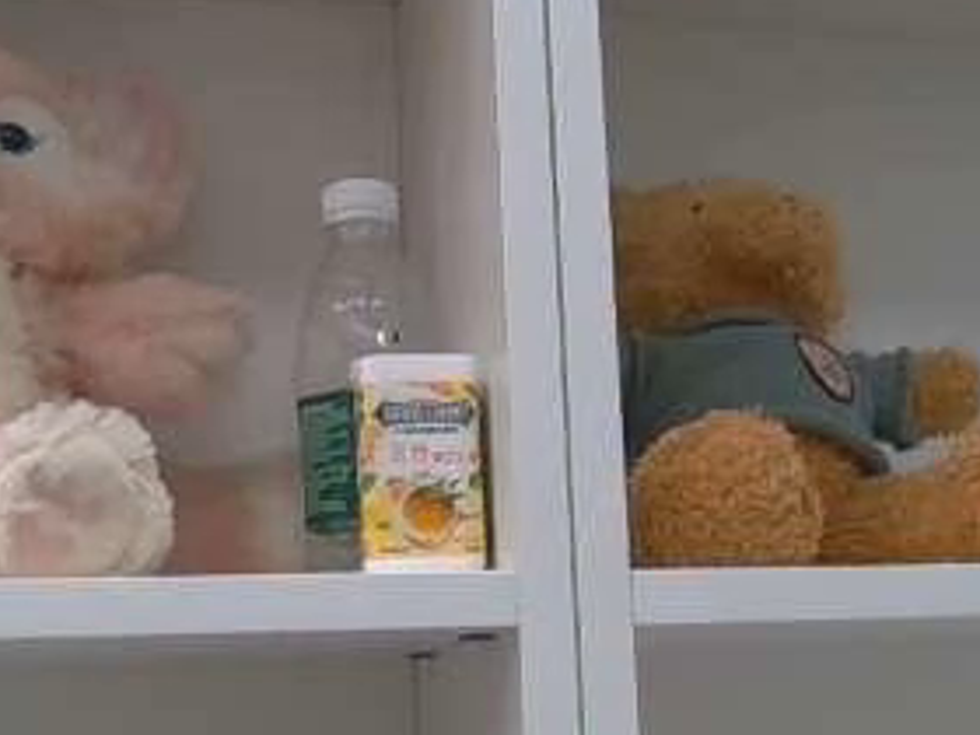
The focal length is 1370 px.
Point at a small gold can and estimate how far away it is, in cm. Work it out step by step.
Pixel: (421, 407)
Edge pixels: (358, 464), (480, 459)
Apparent size = √((480 - 358)² + (464 - 459)²) = 122 px
Physical size ≈ 4.2 cm
Depth = focal length · physical size / apparent size = 1370 · 4.2 / 122 = 47.2 cm
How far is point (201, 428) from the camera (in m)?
0.627
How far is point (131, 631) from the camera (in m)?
0.415
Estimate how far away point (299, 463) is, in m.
0.625
